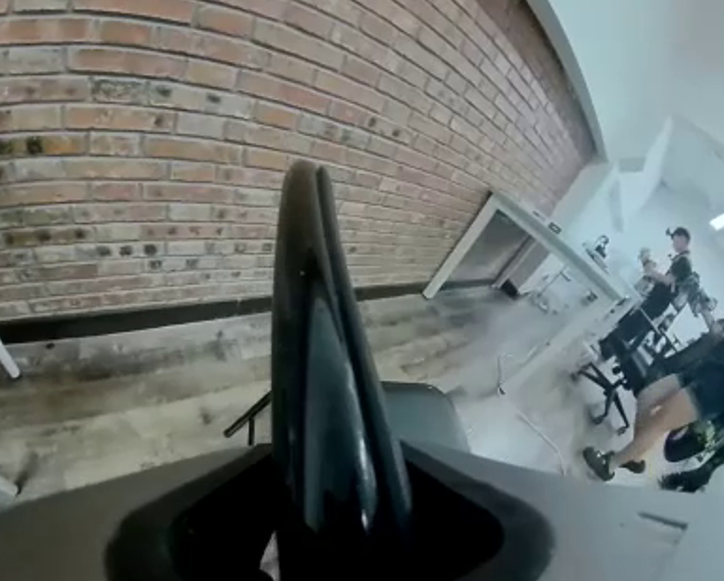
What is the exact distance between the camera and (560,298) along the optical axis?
123.47 inches

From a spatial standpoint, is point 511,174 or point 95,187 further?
point 511,174

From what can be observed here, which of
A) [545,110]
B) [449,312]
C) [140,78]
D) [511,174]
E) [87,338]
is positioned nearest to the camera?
[140,78]

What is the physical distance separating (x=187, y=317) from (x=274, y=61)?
2.679ft

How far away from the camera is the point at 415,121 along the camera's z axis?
862mm

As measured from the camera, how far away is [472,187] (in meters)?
1.300

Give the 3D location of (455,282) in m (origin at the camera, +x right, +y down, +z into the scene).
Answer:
(0.661, -0.063, 1.987)

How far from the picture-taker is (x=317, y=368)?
0.286ft

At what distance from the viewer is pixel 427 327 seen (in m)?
1.539

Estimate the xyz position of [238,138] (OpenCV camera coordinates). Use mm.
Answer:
(-291, -373, 608)

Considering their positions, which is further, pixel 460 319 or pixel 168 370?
pixel 460 319

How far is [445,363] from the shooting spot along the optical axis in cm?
137.7

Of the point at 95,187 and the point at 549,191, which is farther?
the point at 549,191

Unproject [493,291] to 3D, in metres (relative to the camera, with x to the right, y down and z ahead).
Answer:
(1.147, 0.002, 2.406)

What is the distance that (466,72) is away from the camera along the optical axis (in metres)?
0.814

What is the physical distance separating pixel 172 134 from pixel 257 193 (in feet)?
0.901

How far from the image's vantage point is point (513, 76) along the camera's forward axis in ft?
3.016

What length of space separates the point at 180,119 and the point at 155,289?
20.09 inches

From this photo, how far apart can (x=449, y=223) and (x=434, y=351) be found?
2.128ft

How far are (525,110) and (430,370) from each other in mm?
1268

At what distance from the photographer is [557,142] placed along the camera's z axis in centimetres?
143.2

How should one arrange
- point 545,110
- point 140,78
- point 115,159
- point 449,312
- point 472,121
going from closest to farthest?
point 140,78 < point 115,159 < point 472,121 < point 545,110 < point 449,312

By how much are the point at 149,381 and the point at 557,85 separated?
2.046 metres
